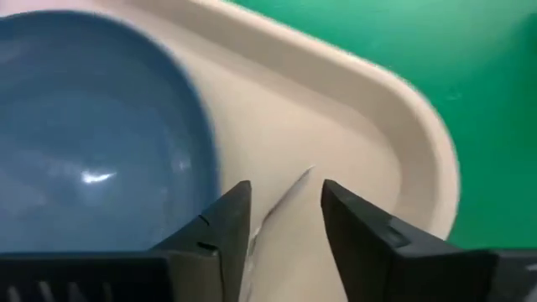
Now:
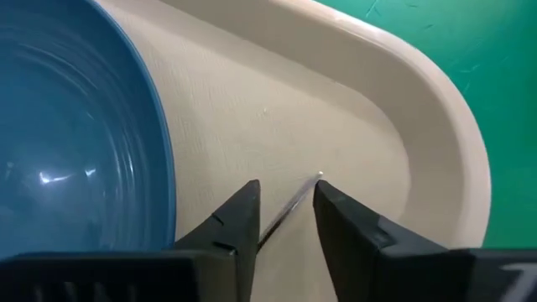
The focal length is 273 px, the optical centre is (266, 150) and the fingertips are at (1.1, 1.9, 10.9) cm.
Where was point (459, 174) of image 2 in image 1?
[434, 180]
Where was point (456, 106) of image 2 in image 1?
[435, 128]
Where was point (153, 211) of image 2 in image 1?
[203, 201]
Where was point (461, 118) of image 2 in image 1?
[437, 140]
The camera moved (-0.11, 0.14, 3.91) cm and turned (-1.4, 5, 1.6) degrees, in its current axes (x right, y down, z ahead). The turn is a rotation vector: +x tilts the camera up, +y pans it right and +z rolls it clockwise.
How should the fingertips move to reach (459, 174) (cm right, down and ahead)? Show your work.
Same point in image 1: (434, 180)
Lens distortion: small
Corrected for the turn = (434, 180) rotated by (1.4, -5, -1.6) degrees = (403, 168)
Disparity in x = 403 − 459 = -56 px
Pixels from centre = 403 − 266 = 137 px
Depth = (focal length × move right − pixels from centre × move ahead) ÷ disparity = (273 × (-0.11) − 137 × 3.91) ÷ (-56) = (-30.03 − 535.67) ÷ (-56) = -565.7 ÷ (-56) = 10.1 cm
Right of the camera = (x − centre x) × depth ÷ focal length = (459 − 266) × 10.1 ÷ 273 = 7.1 cm
Down from the camera = (y − centre y) × depth ÷ focal length = (174 − 150) × 10.1 ÷ 273 = 0.9 cm
From the fingertips = (right, down, depth) − fingertips = (7.1, 0.9, 10.1) − (1.1, 1.9, 10.9) = (6.0, -1.0, -0.8) cm
Is that point where the fingertips would close? no
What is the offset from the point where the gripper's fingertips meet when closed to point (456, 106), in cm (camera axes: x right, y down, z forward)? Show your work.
Same point in image 1: (435, 128)
Lens distortion: small
Corrected for the turn = (435, 128) rotated by (1.4, -5, -1.6) degrees = (403, 118)
Disparity in x = 403 − 456 = -53 px
Pixels from centre = 403 − 266 = 137 px
Depth = (focal length × move right − pixels from centre × move ahead) ÷ disparity = (273 × (-0.11) − 137 × 3.91) ÷ (-53) = (-30.03 − 535.67) ÷ (-53) = -565.7 ÷ (-53) = 10.7 cm
Right of the camera ≈ 7.6 cm
Down from the camera ≈ -1.8 cm
From the fingertips = (right, down, depth) − fingertips = (7.6, -1.8, 10.7) − (1.1, 1.9, 10.9) = (6.5, -3.7, -0.2) cm
Is that point where the fingertips would close? no
